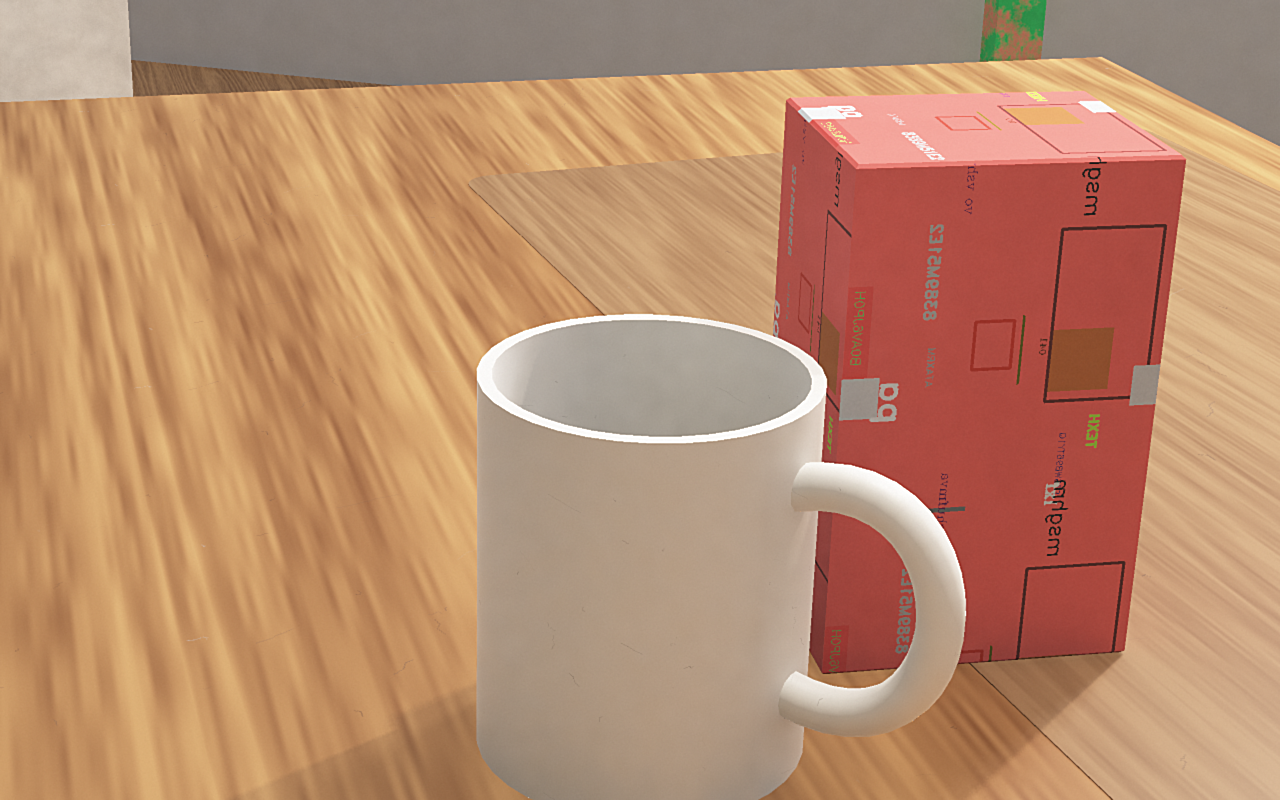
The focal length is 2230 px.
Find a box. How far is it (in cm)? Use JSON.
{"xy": [980, 354], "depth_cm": 49.3}
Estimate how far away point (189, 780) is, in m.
0.468
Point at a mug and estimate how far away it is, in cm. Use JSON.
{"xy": [673, 563], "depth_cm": 43.6}
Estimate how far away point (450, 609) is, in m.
0.543
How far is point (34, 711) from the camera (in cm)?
49.2
